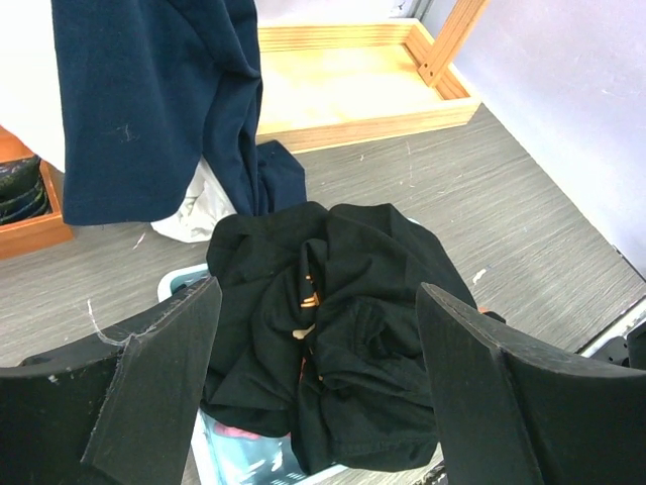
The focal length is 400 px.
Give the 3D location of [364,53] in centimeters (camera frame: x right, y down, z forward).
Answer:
(8.0, -36.4, 75.0)

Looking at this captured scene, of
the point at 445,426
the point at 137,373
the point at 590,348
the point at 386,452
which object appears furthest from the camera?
the point at 590,348

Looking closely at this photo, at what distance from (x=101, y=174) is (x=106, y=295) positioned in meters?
0.215

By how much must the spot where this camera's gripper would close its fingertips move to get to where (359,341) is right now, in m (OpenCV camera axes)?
(0.029, 0.053, 0.138)

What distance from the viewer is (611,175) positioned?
68.1cm

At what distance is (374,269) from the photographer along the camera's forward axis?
303 mm

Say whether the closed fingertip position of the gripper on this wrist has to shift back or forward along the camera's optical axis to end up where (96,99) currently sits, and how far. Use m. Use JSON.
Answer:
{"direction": "forward", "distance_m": 0.065}

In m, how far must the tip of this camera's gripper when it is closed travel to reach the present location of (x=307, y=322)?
0.181

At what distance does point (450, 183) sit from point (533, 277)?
0.190 meters

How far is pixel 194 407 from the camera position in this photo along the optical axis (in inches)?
4.80

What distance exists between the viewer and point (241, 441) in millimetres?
378

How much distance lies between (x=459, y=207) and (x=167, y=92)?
47.2 centimetres

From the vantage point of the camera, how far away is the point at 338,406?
304 mm

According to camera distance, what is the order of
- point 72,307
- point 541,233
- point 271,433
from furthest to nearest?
point 541,233
point 72,307
point 271,433

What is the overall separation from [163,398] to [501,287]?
54.6 centimetres

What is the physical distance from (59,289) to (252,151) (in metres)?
0.251

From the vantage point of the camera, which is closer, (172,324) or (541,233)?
(172,324)

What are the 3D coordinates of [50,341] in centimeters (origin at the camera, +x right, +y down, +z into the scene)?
(-27.0, 9.6, 38.8)

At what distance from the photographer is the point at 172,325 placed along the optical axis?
0.335 feet

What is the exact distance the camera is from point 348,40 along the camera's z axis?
2.404 feet

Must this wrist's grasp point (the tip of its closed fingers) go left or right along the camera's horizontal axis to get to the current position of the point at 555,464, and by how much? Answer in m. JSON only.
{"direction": "right", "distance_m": 0.042}

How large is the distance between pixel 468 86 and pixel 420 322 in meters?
0.667

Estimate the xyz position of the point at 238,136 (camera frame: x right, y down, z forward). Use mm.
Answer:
(-86, -109, 402)

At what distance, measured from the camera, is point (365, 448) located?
0.951 ft

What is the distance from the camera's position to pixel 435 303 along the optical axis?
0.409 feet

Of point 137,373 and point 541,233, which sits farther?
point 541,233

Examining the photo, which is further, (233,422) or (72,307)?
(72,307)
